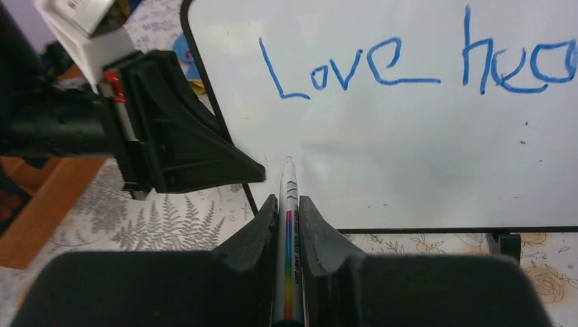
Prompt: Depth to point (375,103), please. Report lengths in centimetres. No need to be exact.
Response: 20 centimetres

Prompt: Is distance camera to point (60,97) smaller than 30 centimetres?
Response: yep

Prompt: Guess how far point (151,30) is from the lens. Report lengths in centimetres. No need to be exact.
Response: 61 centimetres

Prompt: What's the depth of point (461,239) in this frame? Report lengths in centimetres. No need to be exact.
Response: 26 centimetres

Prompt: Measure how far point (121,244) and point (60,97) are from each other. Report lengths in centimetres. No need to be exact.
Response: 21 centimetres

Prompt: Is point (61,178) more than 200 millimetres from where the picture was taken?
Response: yep

